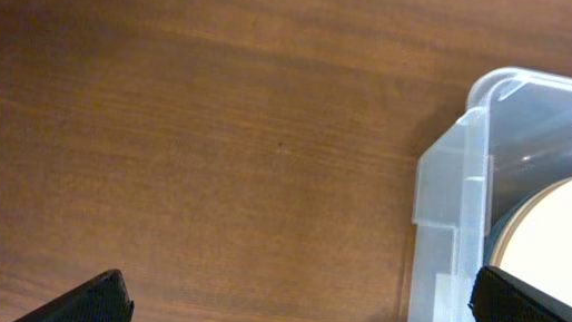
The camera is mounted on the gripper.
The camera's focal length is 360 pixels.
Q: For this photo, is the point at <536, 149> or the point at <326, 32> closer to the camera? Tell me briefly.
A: Should be the point at <536, 149>.
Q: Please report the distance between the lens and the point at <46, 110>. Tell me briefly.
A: I'd estimate 0.350 metres.
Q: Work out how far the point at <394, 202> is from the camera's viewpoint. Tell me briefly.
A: It's 0.334 metres away.
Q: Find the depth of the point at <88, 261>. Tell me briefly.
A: Approximately 0.321 metres.
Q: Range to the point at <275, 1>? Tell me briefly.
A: The camera is 0.379 metres from the point at <275, 1>.
